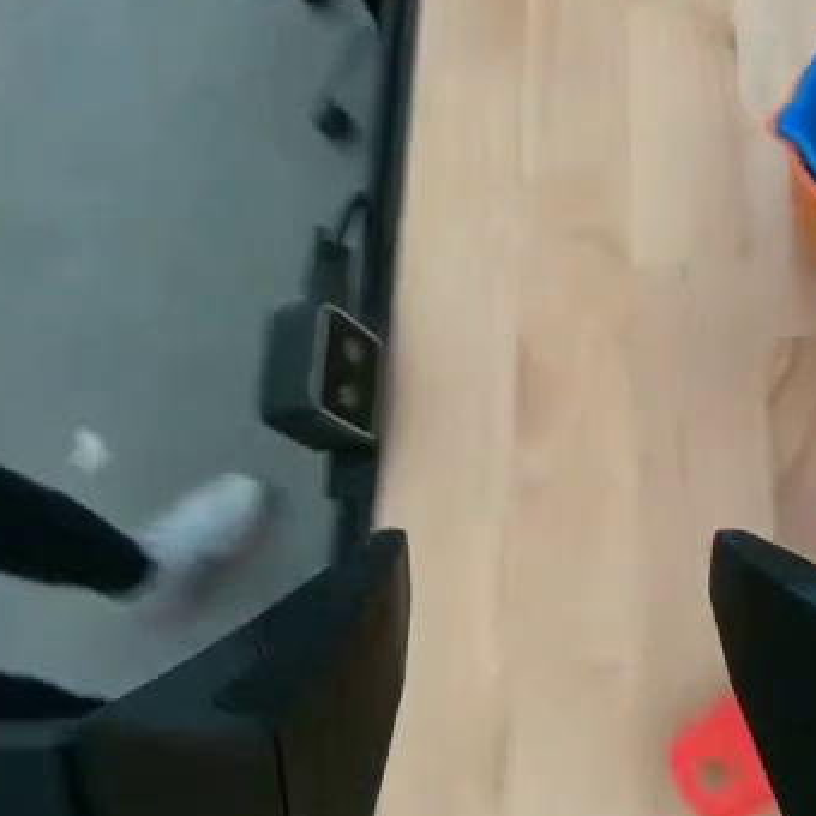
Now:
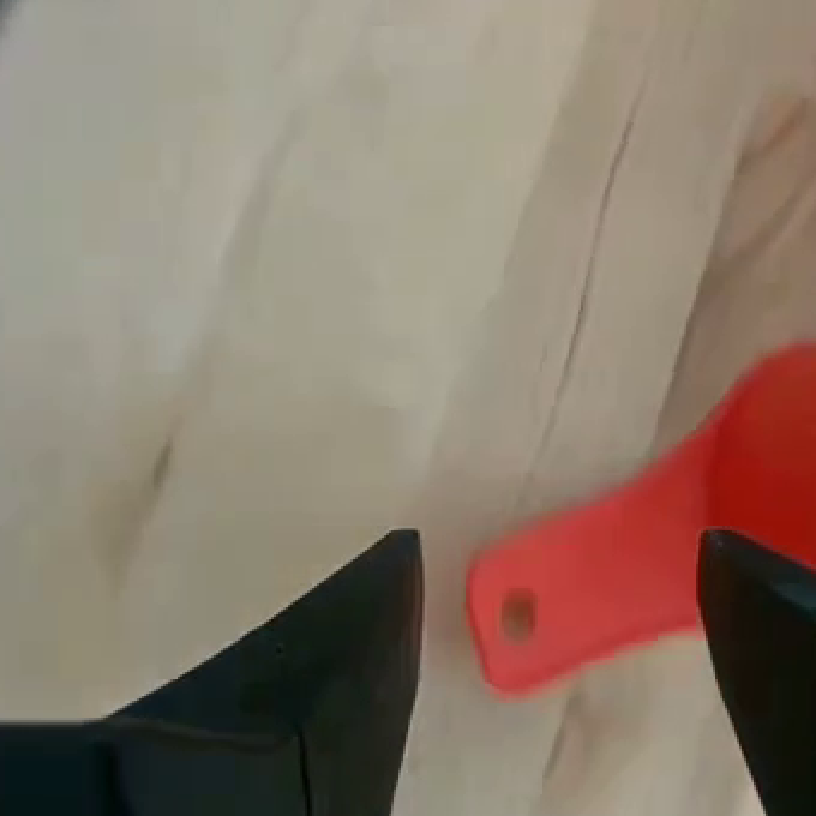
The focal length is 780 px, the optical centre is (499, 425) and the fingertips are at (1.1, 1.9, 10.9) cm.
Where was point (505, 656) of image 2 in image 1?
[710, 803]
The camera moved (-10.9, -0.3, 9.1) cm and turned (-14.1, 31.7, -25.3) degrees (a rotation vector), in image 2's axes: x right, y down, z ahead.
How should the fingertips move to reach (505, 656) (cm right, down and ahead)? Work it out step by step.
Same point in image 1: (710, 803)
Lens distortion: small
With the camera's turn undone = (710, 803) rotated by (14.1, -31.7, 25.3) degrees = (141, 559)
Shift in x = 141 - 505 = -364 px
Pixels from centre = 141 - 499 = -358 px
Depth = (focal length * move right - pixels from centre * move ahead) / shift = (780 * (-10.9) - (-358) * 9.1) / (-364) = (-8502 - (-3257.8)) / (-364) = -5244.2 / (-364) = 14.4 cm
Right of the camera = (x - centre x) * depth / focal length = (505 - 499) * 14.4 / 780 = 0.1 cm
Down from the camera = (y - centre y) * depth / focal length = (656 - 425) * 14.4 / 780 = 4.3 cm
From the fingertips = (right, down, depth) - fingertips = (0.1, 4.3, 14.4) - (1.1, 1.9, 10.9) = (-1.0, 2.4, 3.5) cm
Would closing now pinch that exact spot? no
